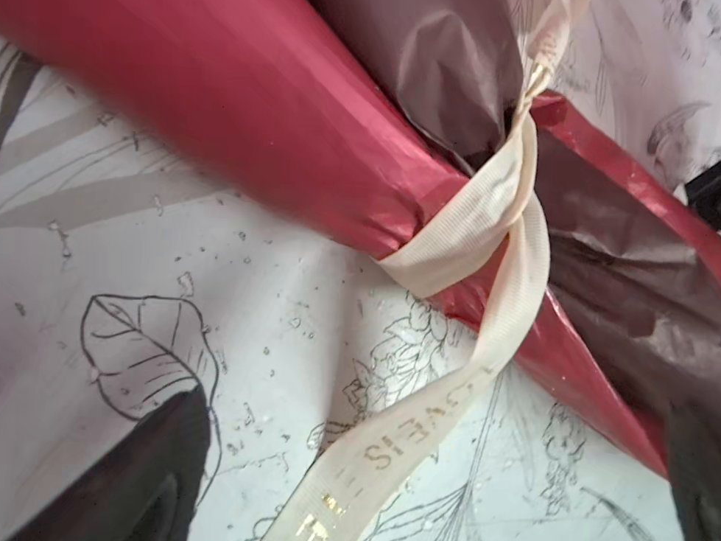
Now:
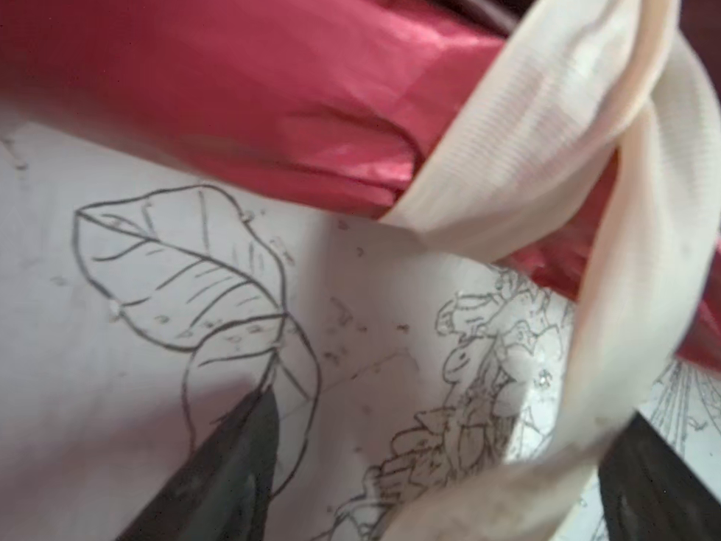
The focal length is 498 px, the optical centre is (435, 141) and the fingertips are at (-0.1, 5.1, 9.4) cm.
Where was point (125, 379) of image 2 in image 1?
[82, 432]
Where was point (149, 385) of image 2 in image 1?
[97, 440]
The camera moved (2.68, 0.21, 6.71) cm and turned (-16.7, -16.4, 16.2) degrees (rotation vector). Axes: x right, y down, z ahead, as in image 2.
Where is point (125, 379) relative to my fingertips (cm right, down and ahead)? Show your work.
Same point in image 1: (82, 432)
Lens distortion: small
Corrected for the turn = (82, 432) rotated by (16.7, 16.4, -16.2) degrees = (343, 289)
Parallax in x = 343 - 125 = 218 px
Pixels from centre = 343 - 435 = -92 px
Depth = (focal length · move right - pixels from centre · move ahead) / parallax = (498 · 2.68 - (-92) · 6.71) / 218 = (1334.64 - (-617.32)) / 218 = 1951.96 / 218 = 9.0 cm
Right of the camera ≈ -5.6 cm
Down from the camera ≈ 4.0 cm
Offset = (right, down, depth) - fingertips = (-5.6, 4.0, 9.0) - (-0.1, 5.1, 9.4) = (-5.5, -1.1, -0.4) cm
Between the fingers? no
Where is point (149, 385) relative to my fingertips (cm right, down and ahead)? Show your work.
Same point in image 1: (97, 440)
Lens distortion: small
Corrected for the turn = (97, 440) rotated by (16.7, 16.4, -16.2) degrees = (356, 293)
Parallax in x = 356 - 149 = 207 px
Pixels from centre = 356 - 435 = -79 px
Depth = (focal length · move right - pixels from centre · move ahead) / parallax = (498 · 2.68 - (-79) · 6.71) / 207 = (1334.64 - (-530.09)) / 207 = 1864.73 / 207 = 9.0 cm
Right of the camera ≈ -5.2 cm
Down from the camera ≈ 4.1 cm
Offset = (right, down, depth) - fingertips = (-5.2, 4.1, 9.0) - (-0.1, 5.1, 9.4) = (-5.1, -1.0, -0.4) cm
Between the fingers? no
